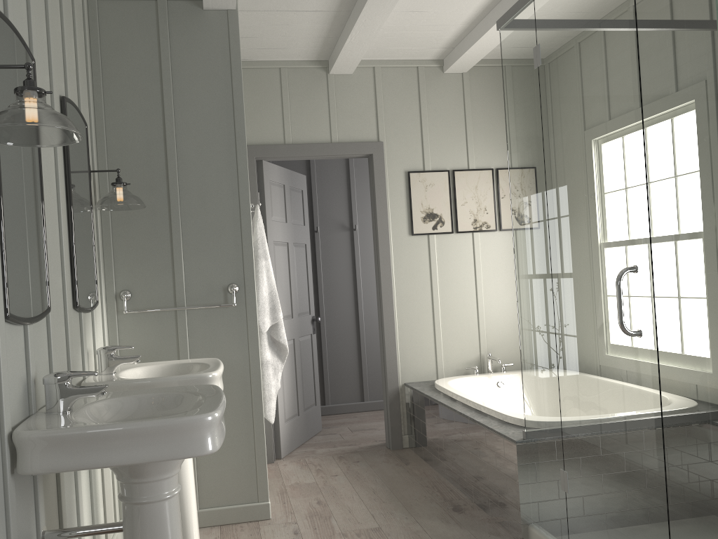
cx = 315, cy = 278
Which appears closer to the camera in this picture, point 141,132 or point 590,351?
point 590,351

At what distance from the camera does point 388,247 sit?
4.41m

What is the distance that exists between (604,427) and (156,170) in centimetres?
236

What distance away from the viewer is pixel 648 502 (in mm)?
2001

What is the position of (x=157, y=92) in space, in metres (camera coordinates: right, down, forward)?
(-0.82, -0.96, 3.20)

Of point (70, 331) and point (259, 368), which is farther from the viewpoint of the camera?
point (259, 368)

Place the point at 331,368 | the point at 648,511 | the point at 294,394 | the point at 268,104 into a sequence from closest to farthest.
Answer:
the point at 648,511 < the point at 268,104 < the point at 294,394 < the point at 331,368

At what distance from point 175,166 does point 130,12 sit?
2.70 ft

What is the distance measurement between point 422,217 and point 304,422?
179cm

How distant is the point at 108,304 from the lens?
10.3 ft

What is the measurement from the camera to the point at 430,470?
389 centimetres

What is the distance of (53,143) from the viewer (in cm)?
165

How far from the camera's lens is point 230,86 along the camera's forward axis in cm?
326

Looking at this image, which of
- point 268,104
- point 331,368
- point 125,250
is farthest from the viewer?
point 331,368

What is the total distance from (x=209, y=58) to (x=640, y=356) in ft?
8.10

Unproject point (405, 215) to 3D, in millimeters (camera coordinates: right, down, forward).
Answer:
(648, -461, 4461)

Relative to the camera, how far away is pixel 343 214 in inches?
225

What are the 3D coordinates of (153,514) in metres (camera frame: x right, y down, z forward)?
(-0.47, 0.68, 1.80)

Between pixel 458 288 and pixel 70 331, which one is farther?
pixel 458 288

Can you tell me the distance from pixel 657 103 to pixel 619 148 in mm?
208

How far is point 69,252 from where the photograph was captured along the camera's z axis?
95.5 inches

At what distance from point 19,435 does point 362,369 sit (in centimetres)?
434

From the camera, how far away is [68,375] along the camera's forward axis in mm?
1825
